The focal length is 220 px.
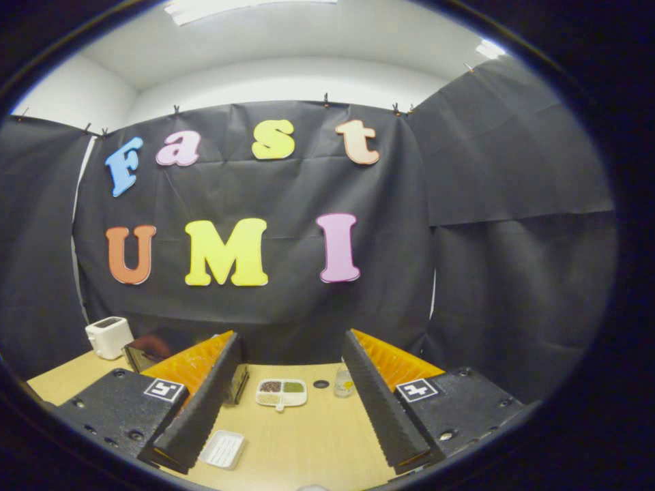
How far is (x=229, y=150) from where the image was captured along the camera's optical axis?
837 mm

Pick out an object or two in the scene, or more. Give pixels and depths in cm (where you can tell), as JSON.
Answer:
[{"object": "toaster oven", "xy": [147, 350], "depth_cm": 40.0}, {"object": "white divided dish", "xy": [281, 393], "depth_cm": 52.7}, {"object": "white pop-up toaster", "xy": [108, 336]}, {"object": "small white ribbed tray", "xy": [222, 449]}, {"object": "wooden table", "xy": [316, 436]}, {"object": "small clear jar", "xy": [344, 383]}]

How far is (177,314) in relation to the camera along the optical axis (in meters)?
0.735

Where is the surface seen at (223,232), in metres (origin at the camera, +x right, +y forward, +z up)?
(-0.420, 0.823, 0.061)

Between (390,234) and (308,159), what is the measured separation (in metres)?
0.518

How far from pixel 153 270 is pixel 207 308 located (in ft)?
1.068

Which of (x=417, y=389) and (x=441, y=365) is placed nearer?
(x=417, y=389)

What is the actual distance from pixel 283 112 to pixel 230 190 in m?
0.537

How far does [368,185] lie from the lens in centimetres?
90.5

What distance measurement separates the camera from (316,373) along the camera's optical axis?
27.19 inches

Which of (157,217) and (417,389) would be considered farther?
(157,217)

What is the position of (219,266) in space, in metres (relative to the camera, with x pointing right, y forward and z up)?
(-0.432, 0.806, -0.100)

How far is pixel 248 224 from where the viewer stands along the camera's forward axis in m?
0.845

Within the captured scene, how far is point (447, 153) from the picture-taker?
0.757 metres

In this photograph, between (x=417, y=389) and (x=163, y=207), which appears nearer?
(x=417, y=389)

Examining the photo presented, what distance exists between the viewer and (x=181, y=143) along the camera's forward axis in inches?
31.01

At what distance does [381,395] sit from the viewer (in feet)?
0.239

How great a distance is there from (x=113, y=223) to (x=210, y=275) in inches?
25.59
